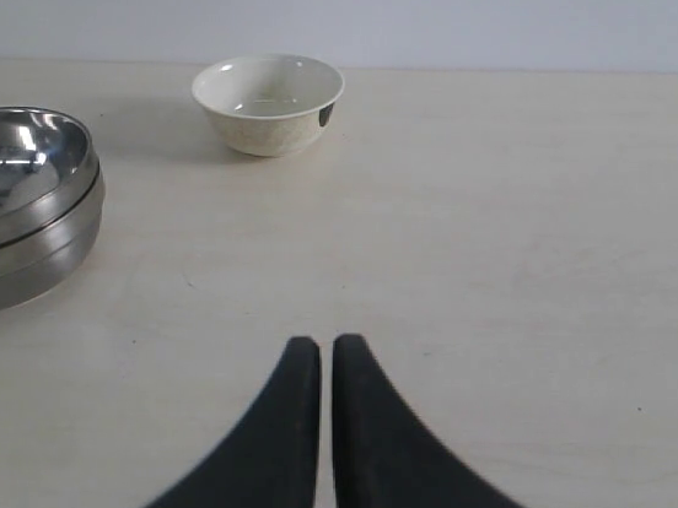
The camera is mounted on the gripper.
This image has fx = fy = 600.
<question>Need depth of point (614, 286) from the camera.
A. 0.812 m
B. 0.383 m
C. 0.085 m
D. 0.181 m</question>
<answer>B</answer>
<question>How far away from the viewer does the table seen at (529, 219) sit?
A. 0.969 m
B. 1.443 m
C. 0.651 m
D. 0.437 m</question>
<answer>D</answer>
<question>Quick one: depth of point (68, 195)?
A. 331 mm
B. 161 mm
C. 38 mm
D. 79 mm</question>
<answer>A</answer>
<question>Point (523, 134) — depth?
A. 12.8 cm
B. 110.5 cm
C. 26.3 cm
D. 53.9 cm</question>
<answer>D</answer>
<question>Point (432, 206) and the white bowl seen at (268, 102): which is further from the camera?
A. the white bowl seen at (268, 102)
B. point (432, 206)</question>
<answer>A</answer>
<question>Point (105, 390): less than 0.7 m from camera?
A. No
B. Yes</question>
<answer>B</answer>
